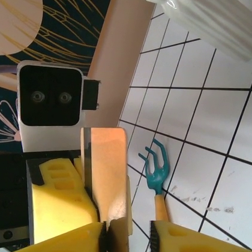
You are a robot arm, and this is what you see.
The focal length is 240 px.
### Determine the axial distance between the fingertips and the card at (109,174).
approximately 0.3 inches

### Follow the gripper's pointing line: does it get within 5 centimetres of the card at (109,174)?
yes

